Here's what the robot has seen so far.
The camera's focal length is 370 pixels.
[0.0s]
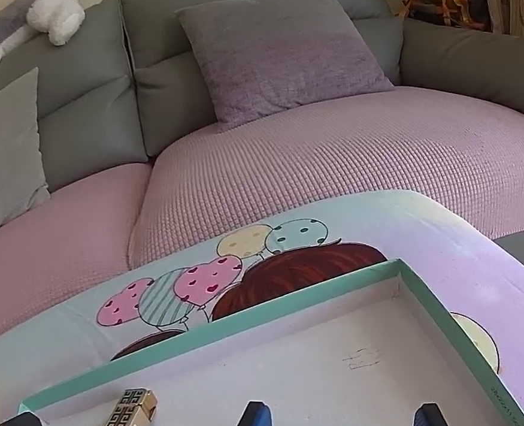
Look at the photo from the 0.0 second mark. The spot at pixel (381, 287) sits 220 mm from the camera.
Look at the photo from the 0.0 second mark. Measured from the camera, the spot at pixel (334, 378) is 186 mm away.
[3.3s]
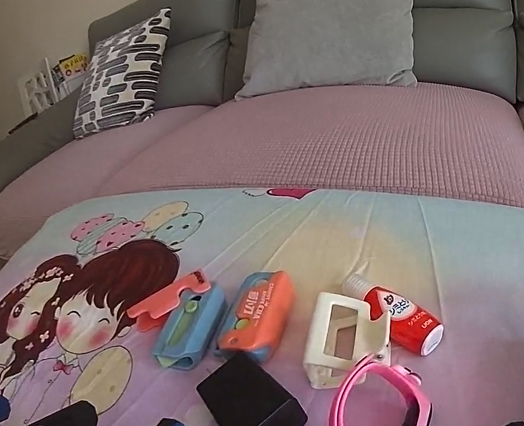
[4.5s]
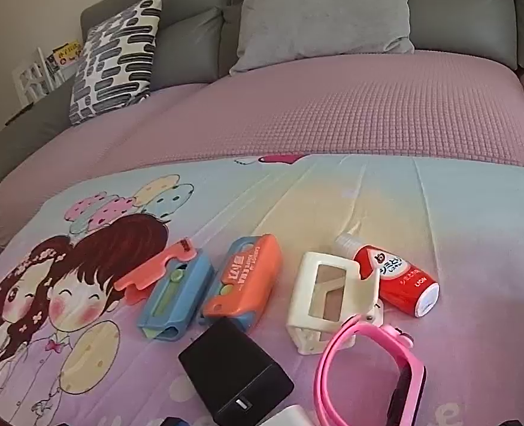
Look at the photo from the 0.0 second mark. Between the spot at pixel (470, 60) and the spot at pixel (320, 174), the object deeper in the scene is the spot at pixel (470, 60).
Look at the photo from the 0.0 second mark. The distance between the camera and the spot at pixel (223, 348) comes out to 217 mm.
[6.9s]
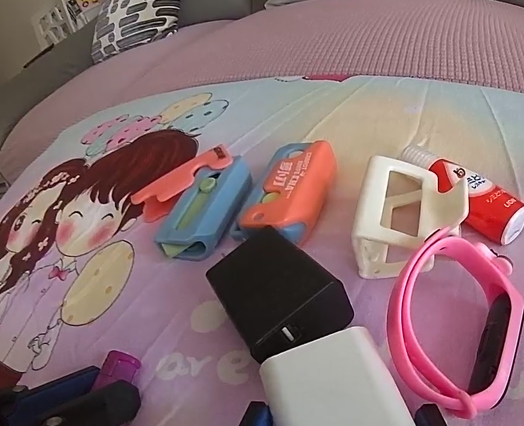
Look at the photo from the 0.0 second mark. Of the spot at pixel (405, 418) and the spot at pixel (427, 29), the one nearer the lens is the spot at pixel (405, 418).
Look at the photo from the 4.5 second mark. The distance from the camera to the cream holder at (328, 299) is 187 mm.
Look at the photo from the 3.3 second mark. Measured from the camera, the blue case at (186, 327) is 245 mm away.
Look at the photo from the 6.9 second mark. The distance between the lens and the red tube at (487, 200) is 144 mm.
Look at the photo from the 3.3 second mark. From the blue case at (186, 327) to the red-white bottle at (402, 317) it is 145 mm.
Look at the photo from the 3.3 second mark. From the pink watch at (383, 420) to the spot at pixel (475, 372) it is 61 mm.
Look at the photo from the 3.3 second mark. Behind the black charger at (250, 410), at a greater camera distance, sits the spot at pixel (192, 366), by 64 mm.
